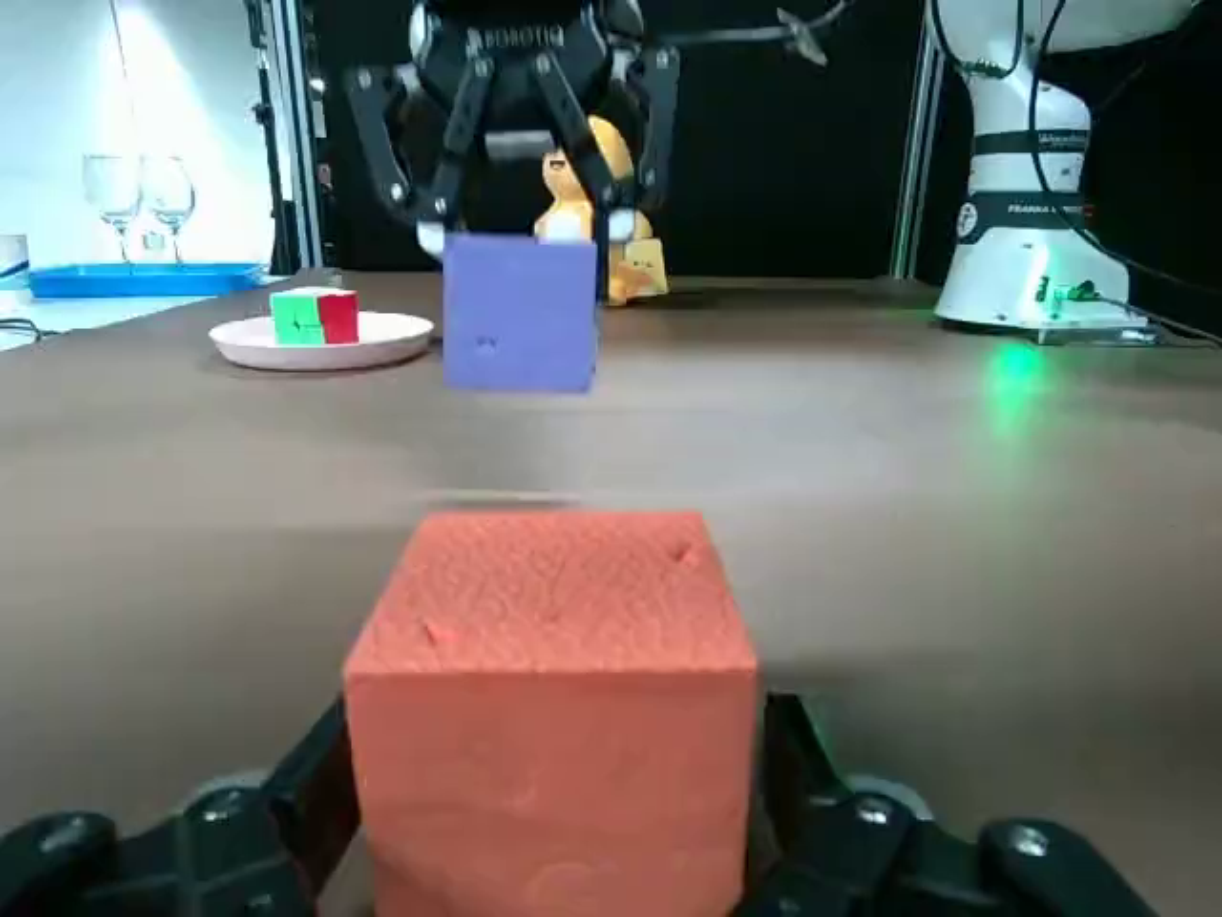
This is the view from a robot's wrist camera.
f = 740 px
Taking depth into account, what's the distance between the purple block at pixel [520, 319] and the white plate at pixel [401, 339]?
376 millimeters.

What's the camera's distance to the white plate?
608 millimeters.

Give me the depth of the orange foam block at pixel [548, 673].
108 millimeters.

